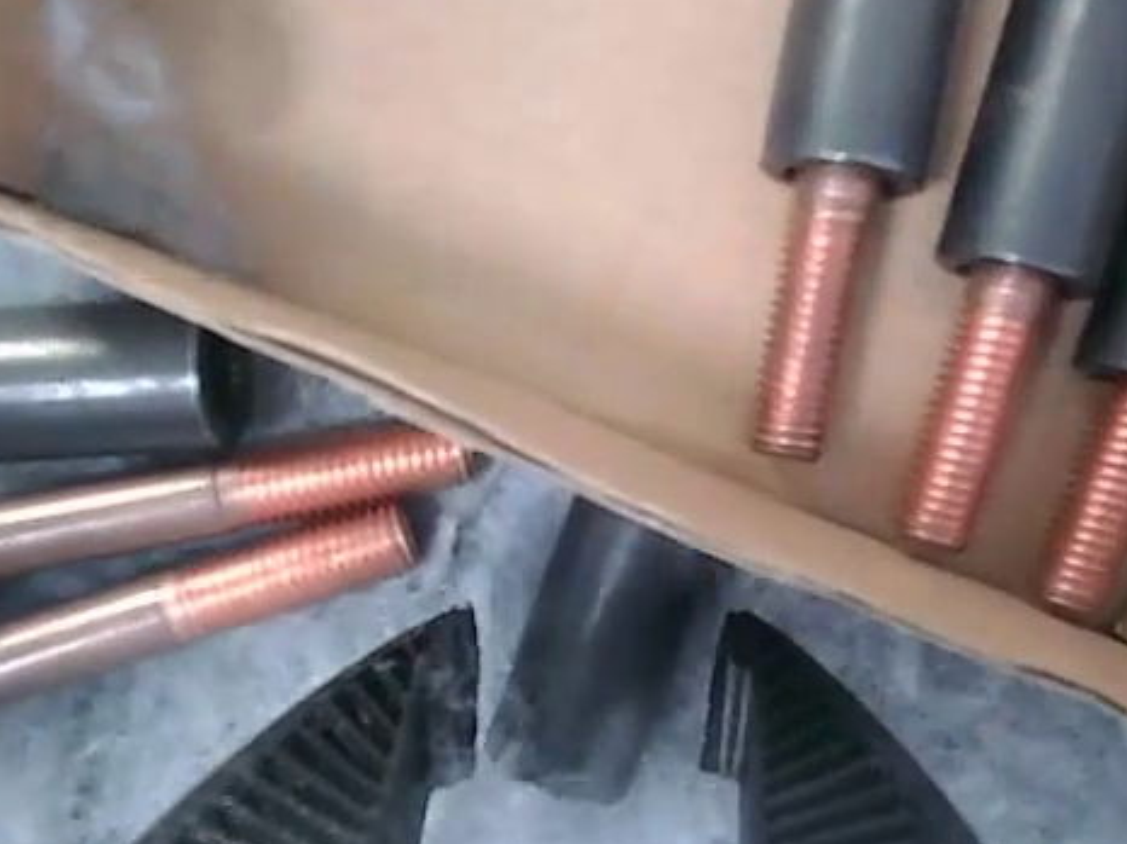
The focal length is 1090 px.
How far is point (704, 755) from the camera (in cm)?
12.4
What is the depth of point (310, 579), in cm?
13.8
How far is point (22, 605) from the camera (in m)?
0.146
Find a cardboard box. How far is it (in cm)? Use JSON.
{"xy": [390, 39], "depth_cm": 13.9}
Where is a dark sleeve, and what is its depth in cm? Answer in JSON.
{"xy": [600, 617], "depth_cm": 13.4}
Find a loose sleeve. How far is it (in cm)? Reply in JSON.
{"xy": [56, 383], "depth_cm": 13.1}
